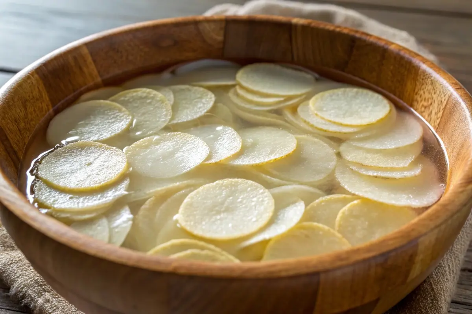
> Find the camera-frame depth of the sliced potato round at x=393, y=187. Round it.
~16 inches
